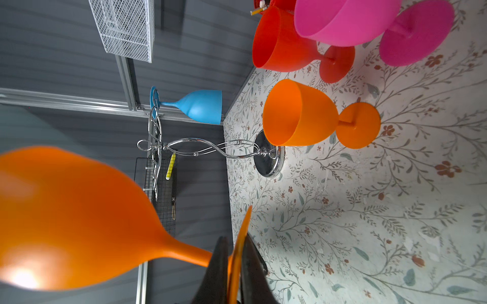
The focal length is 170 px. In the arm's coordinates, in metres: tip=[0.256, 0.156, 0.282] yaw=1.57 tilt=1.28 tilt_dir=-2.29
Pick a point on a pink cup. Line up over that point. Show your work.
Pink cup: pixel (337, 22)
Where the gripper would land: (453, 215)
Gap right in the picture ≈ 0.009 m (as if seen from straight overhead; perspective puts the point's pixel left of the landing spot)
Gap up in the picture ≈ 0.174 m
Picture right, in the arm's axes = (cos(yaw), sin(yaw)) = (cos(1.57), sin(1.57)) = (0.001, 1.000)
Picture up, in the arm's axes = (-sin(yaw), cos(yaw)) = (-1.000, 0.001)
Move = gap right · picture right + gap up · picture up = 0.009 · (0.001, 1.000) + 0.174 · (-1.000, 0.001) = (-0.174, 0.009) m
New position = tip + move = (0.256, 0.156) + (-0.174, 0.009) = (0.082, 0.165) m
Length of the move = √((-0.174)² + 0.009²) = 0.174 m
Lined up before moving (within 0.02 m)? 0.174 ≥ 0.02, so no
